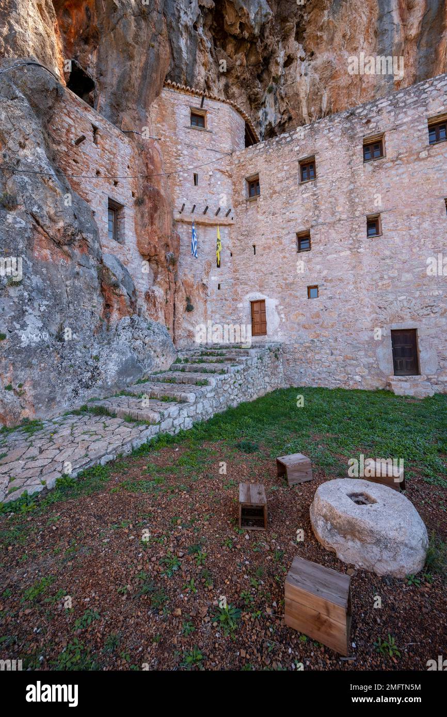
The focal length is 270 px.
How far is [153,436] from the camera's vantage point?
583 centimetres

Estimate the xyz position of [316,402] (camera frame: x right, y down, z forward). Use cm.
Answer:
(317, 148, 929)

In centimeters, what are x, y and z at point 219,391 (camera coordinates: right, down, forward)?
(-11, 96, 789)

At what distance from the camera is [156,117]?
13031 millimetres

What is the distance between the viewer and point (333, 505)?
306 cm

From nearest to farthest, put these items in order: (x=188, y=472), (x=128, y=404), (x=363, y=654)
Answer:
1. (x=363, y=654)
2. (x=188, y=472)
3. (x=128, y=404)

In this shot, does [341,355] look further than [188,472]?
Yes

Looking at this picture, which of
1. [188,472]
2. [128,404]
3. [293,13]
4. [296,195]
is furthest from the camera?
[293,13]

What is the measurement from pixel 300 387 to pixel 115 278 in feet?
28.9

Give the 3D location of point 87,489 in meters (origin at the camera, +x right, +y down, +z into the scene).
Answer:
(-2.09, 2.01, 4.19)

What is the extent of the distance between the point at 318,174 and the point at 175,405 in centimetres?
1221

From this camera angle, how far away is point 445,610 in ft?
7.72

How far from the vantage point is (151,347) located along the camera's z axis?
9273mm

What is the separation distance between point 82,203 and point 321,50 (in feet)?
54.6

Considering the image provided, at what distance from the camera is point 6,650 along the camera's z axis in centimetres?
212

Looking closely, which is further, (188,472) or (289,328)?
(289,328)

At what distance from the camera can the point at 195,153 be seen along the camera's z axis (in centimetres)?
1379

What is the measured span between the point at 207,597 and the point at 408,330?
11.6m

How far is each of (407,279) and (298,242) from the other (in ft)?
16.2

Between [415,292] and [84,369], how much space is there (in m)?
11.8

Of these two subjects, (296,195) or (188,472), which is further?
(296,195)

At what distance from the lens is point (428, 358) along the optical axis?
1031 cm

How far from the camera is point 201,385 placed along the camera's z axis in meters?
7.69
